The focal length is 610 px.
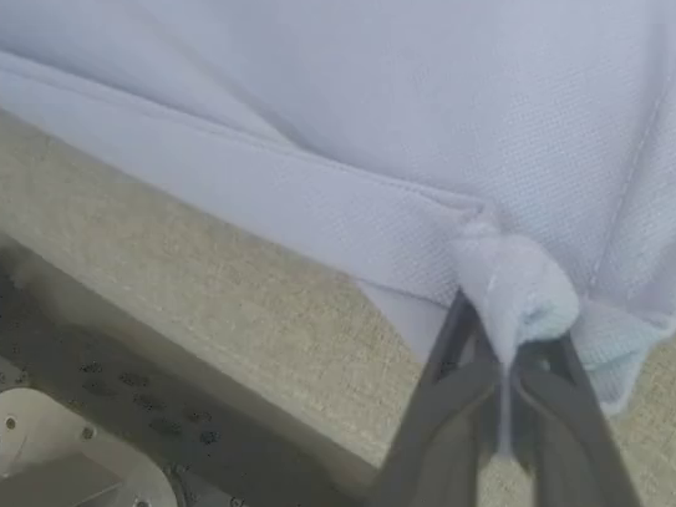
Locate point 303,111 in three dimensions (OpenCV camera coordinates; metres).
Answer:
(-0.008, -0.037, 0.162)

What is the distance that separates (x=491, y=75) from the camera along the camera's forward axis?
0.143m

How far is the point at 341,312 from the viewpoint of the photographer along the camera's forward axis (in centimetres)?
15.8

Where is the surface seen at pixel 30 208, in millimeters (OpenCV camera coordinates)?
(-86, -13, 196)

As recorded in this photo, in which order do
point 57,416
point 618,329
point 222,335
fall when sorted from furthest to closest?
point 57,416
point 222,335
point 618,329

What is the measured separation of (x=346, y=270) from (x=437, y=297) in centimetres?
2.4

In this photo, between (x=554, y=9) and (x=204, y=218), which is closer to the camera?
(x=554, y=9)

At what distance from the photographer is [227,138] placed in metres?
0.162

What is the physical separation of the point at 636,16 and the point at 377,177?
0.072 m

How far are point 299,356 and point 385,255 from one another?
0.038 meters

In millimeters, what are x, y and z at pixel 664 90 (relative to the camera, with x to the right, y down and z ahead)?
(75, -38, 128)

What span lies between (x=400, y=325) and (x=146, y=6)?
111 mm

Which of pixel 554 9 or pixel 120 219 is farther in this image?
pixel 120 219

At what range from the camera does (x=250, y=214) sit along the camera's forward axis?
0.161 meters

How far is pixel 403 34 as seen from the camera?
152 mm

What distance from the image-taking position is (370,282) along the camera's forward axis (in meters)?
0.145

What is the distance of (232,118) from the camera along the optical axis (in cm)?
16.8

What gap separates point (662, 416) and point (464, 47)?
0.101m

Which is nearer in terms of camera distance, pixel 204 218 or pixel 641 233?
pixel 641 233

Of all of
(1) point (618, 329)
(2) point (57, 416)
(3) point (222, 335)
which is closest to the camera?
(1) point (618, 329)

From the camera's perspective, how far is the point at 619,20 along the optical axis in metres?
0.131

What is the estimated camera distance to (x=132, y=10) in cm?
17.8

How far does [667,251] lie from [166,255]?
129mm
